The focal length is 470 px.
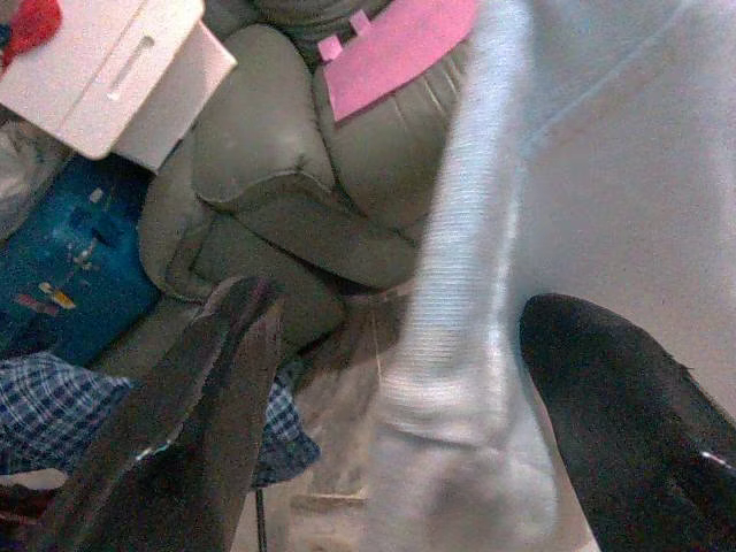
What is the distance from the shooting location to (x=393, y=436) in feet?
0.271

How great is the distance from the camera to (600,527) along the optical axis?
74 mm

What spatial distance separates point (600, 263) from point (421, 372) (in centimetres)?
5.4

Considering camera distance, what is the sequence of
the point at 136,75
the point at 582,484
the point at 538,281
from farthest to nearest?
the point at 136,75
the point at 538,281
the point at 582,484

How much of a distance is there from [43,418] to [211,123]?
1.854 ft

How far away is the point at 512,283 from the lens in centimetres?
10.0

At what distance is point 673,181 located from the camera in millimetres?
97

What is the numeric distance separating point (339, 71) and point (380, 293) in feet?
1.551

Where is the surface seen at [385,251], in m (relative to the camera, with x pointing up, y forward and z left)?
(0.045, 0.909, -0.027)

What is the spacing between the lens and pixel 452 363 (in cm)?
8.4

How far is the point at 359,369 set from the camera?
3.290ft

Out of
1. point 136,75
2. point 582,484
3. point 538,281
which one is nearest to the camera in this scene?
point 582,484

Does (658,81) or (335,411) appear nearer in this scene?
(658,81)

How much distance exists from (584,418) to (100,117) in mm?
929

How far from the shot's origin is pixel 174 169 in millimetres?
854

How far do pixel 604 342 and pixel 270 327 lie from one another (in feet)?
0.196

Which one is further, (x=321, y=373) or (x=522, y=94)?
(x=321, y=373)

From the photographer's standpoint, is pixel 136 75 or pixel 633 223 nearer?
pixel 633 223

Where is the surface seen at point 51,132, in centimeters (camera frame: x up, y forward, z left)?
(24.1, 78.7, 54.6)

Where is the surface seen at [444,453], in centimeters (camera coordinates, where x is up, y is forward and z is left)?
(-3.2, 8.4, -1.3)

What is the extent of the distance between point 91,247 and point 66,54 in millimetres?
324

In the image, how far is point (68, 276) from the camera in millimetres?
826

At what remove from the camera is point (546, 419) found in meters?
0.091
